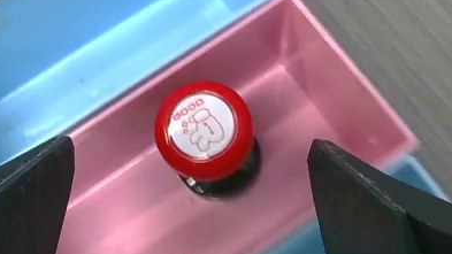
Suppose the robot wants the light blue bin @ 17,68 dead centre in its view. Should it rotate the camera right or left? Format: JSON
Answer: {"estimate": "left"}
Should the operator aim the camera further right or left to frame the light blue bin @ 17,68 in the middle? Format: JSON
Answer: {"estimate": "left"}
